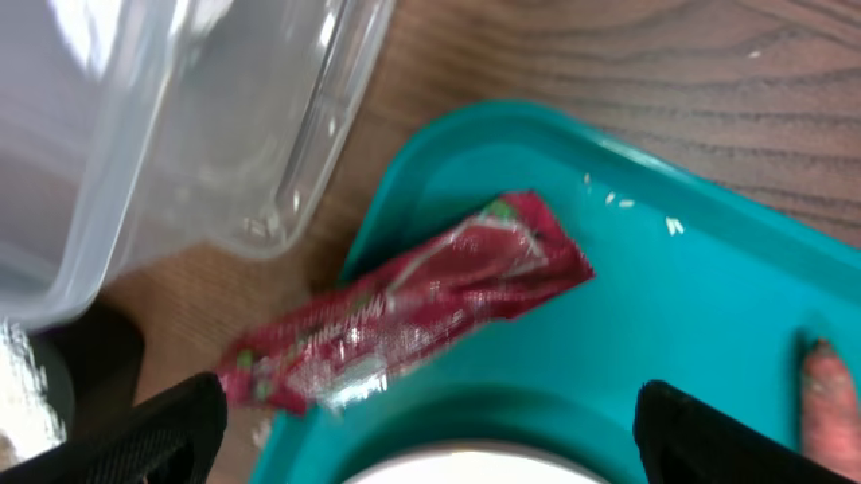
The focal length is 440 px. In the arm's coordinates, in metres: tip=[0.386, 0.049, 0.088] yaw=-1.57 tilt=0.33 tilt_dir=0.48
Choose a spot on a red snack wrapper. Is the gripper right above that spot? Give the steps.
Red snack wrapper: pixel (381, 344)
Spot straight below the gripper: (456, 310)
Error right in the picture ≈ -0.031 m
Error up in the picture ≈ -0.020 m
Picture right, in the arm's axes = (cos(yaw), sin(yaw)) = (cos(-1.57), sin(-1.57)) = (0.001, -1.000)
Picture up, in the arm's axes = (-sin(yaw), cos(yaw)) = (1.000, 0.001)
Move = error right · picture right + error up · picture up = -0.031 · (0.001, -1.000) + (-0.020) · (1.000, 0.001) = (-0.020, 0.031) m
Goal = tip + move = (0.386, 0.049) + (-0.020, 0.031) = (0.366, 0.080) m
Length of the move = √((-0.020)² + 0.031²) = 0.037 m
Lined up (within 0.02 m)? 0.037 ≥ 0.02, so no
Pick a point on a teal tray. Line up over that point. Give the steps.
Teal tray: pixel (701, 311)
Spot straight below the gripper: (456, 310)
Error right in the picture ≈ 0.093 m
Error up in the picture ≈ -0.004 m
Picture right, in the arm's axes = (cos(yaw), sin(yaw)) = (cos(-1.57), sin(-1.57)) = (0.001, -1.000)
Picture up, in the arm's axes = (-sin(yaw), cos(yaw)) = (1.000, 0.001)
Move = error right · picture right + error up · picture up = 0.093 · (0.001, -1.000) + (-0.004) · (1.000, 0.001) = (-0.004, -0.093) m
Goal = tip + move = (0.386, 0.049) + (-0.004, -0.093) = (0.382, -0.044) m
Length of the move = √((-0.004)² + (-0.093)²) = 0.093 m
Lined up before moving (within 0.02 m)? 0.093 ≥ 0.02, so no
